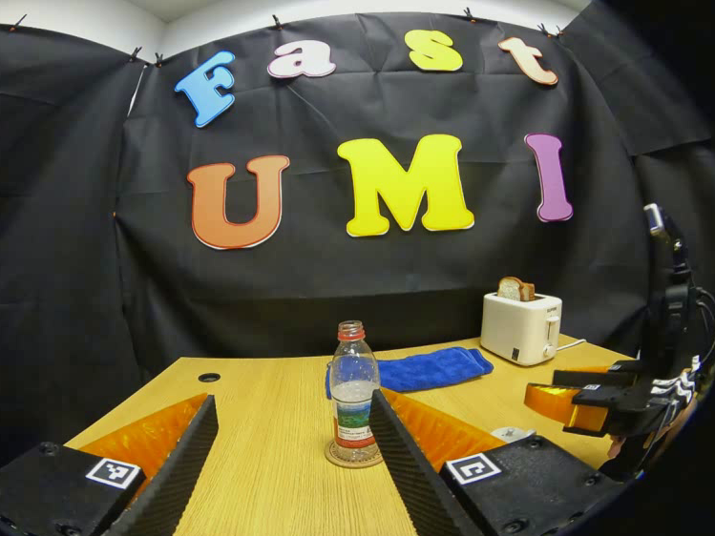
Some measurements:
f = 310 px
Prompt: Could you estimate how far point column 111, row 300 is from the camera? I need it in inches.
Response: approximately 25.3 in

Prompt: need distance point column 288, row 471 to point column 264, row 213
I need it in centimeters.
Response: approximately 64.1 cm

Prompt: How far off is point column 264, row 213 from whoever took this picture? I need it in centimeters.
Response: approximately 72.5 cm

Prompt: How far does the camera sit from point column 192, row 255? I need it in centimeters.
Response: approximately 70.9 cm

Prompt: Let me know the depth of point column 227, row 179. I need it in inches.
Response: approximately 28.6 in

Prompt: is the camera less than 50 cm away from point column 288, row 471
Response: yes

